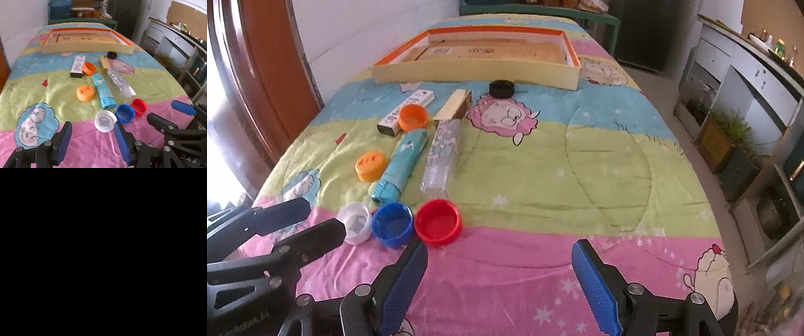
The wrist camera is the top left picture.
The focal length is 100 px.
Which of the two, the black lid @ (112, 54) or the red lid @ (138, 106), is further from the camera?
The farther one is the black lid.
Estimate the distance between the camera and the blue lid @ (125, 113). Give it in cm.
Maybe 15.6 cm.
How much more distant from the viewpoint is point (178, 70) than the white lid @ (105, 121)? Give it in cm.
Roughly 95.9 cm farther from the camera.
Quick one: the bedspread-covered table @ (31, 84) nearer the lens than point (88, 37)? Write 1 for yes and 0 for no.
1
